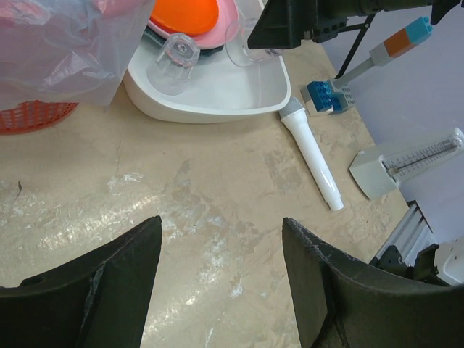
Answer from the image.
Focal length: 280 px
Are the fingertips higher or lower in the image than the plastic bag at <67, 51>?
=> lower
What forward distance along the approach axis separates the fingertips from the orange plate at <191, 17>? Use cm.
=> 42.0
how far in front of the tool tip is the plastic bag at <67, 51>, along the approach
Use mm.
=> 81
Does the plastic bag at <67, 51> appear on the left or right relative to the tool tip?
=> left
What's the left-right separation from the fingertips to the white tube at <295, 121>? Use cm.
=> right by 12.1
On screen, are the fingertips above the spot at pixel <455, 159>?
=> no
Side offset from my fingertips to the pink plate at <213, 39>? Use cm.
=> left by 2.8
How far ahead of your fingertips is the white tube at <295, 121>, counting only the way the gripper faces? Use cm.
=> 34.8
